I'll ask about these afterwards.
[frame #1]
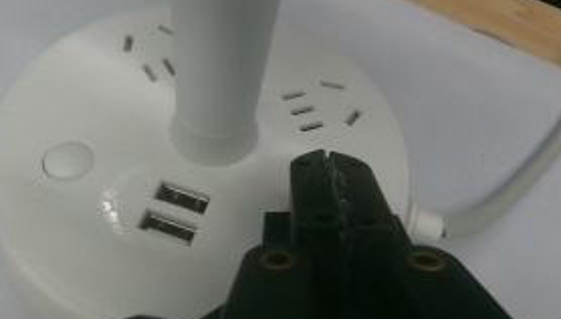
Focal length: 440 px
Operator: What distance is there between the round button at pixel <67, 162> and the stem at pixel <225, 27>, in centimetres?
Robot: Straight line: 5.6 centimetres.
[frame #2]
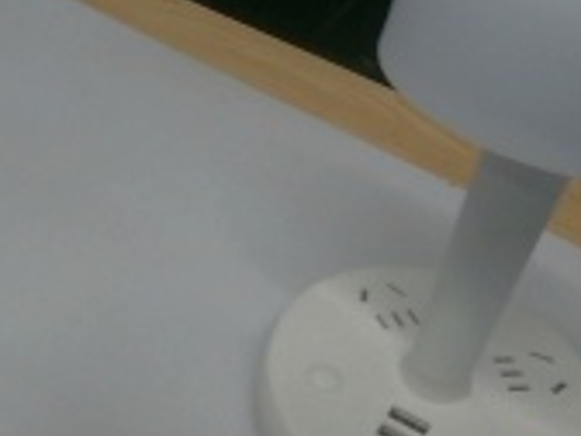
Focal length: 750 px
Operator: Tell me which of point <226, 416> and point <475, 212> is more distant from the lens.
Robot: The farther one is point <226, 416>.
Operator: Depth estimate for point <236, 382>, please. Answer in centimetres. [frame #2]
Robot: Maybe 28.7 centimetres.
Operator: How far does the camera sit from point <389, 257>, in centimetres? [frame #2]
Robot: It's roughly 36.0 centimetres from the lens.
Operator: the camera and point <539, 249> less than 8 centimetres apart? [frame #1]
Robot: no
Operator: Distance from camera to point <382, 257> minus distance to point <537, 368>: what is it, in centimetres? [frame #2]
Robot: 8.2 centimetres, approximately.
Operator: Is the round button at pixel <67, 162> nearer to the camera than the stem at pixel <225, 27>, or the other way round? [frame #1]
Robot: Looks like the stem.
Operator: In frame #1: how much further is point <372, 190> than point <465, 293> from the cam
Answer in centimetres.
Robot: Depth difference is 2.4 centimetres.
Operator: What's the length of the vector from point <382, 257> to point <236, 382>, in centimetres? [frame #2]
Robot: Looks like 10.5 centimetres.
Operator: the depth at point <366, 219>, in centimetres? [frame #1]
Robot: It's about 7.9 centimetres away.
